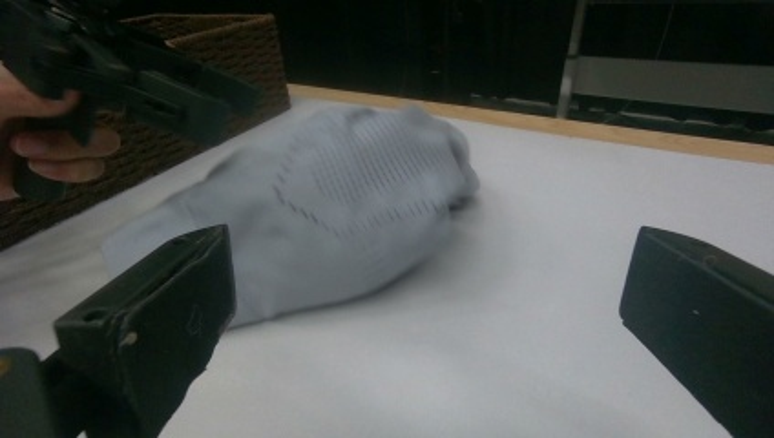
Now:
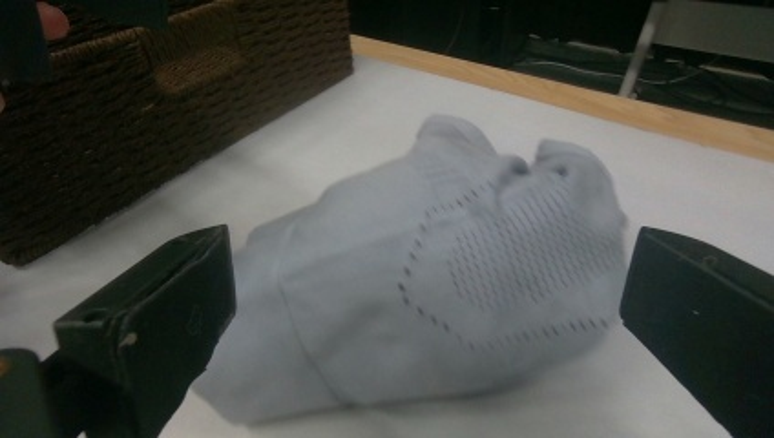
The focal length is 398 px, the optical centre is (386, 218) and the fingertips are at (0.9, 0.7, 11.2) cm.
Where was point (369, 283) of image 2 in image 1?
[252, 188]
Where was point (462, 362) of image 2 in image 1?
[331, 246]
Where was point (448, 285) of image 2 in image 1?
[312, 185]
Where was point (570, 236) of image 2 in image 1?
[403, 146]
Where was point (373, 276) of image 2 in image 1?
[255, 183]
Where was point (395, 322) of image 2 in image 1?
[273, 217]
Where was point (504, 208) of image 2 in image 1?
[354, 130]
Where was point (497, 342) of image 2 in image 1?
[355, 227]
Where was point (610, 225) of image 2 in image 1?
[438, 142]
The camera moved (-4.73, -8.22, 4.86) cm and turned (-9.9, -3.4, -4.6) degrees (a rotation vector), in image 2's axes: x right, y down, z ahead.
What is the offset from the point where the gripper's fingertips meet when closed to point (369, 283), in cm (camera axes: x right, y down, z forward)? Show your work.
In image 1: (252, 188)
Lens distortion: small
Without the rotation = (252, 188) rotated by (9.9, 3.4, 4.6) degrees = (280, 108)
Shift in y = 108 - 283 = -175 px
Pixels from centre = 108 - 218 = -110 px
Depth = (focal length × move down - pixels from centre × move ahead) / shift = (398 × (-8.22) - (-110) × 4.86) / (-175) = (-3271.56 - (-534.6)) / (-175) = -2736.96 / (-175) = 15.6 cm
Right of the camera = (x - centre x) × depth / focal length = (369 - 386) × 15.6 / 398 = -0.7 cm
Down from the camera = (y - centre y) × depth / focal length = (283 - 218) × 15.6 / 398 = 2.5 cm
From the fingertips = (right, down, depth) - fingertips = (-0.7, 2.5, 15.6) - (0.9, 0.7, 11.2) = (-1.6, 1.8, 4.4) cm
Between the fingers? no
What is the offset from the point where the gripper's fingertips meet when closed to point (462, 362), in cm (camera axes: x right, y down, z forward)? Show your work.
In image 1: (331, 246)
Lens distortion: small
Without the rotation = (331, 246) rotated by (9.9, 3.4, 4.6) degrees = (355, 174)
Shift in y = 174 - 362 = -188 px
Pixels from centre = 174 - 218 = -44 px
Depth = (focal length × move down - pixels from centre × move ahead) / shift = (398 × (-8.22) - (-44) × 4.86) / (-188) = (-3271.56 - (-213.84)) / (-188) = -3057.72 / (-188) = 16.3 cm
Right of the camera = (x - centre x) × depth / focal length = (462 - 386) × 16.3 / 398 = 3.1 cm
Down from the camera = (y - centre y) × depth / focal length = (362 - 218) × 16.3 / 398 = 5.9 cm
From the fingertips = (right, down, depth) - fingertips = (3.1, 5.9, 16.3) - (0.9, 0.7, 11.2) = (2.2, 5.2, 5.1) cm
Between the fingers? no
